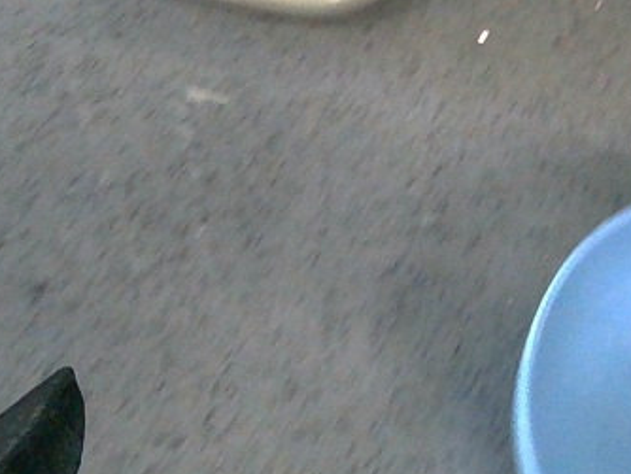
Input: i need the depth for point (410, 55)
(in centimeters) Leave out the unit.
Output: 29.5
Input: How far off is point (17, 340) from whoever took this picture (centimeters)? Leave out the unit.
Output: 24.0
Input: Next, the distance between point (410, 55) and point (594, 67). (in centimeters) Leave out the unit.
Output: 7.3
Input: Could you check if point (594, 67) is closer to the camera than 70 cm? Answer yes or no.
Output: Yes
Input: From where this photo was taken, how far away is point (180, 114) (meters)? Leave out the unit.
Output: 0.278
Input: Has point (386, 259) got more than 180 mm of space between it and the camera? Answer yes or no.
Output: Yes
